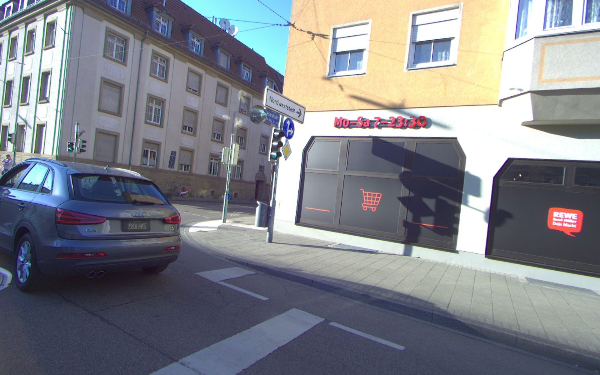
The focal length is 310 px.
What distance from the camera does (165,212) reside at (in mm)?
4152

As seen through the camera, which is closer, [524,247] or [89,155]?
[524,247]

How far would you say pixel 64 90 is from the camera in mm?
19289

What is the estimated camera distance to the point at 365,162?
9.49 meters

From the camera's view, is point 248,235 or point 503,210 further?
point 248,235

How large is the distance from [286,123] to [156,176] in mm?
19678

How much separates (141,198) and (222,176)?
1067 inches

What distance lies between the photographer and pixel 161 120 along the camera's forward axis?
81.8 feet

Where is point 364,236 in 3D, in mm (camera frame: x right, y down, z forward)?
(1904, 1169, 9311)

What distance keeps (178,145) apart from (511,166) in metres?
24.7

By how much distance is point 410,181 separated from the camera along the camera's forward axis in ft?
28.9

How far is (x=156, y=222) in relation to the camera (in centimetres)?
400

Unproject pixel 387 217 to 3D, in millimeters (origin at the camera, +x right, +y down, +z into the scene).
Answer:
(2527, 623, 9101)

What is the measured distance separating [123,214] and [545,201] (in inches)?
344

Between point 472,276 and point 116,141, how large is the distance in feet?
77.3

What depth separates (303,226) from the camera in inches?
407

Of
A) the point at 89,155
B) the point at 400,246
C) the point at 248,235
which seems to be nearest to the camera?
the point at 400,246

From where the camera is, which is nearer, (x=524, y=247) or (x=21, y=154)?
(x=524, y=247)

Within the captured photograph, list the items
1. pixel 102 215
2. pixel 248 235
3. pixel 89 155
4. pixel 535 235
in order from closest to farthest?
pixel 102 215, pixel 535 235, pixel 248 235, pixel 89 155

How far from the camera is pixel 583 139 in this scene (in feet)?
23.0

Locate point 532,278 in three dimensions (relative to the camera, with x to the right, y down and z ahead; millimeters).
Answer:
(5503, 1891, 7337)

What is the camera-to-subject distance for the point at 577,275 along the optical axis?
694 centimetres

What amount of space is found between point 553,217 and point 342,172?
5.40 m
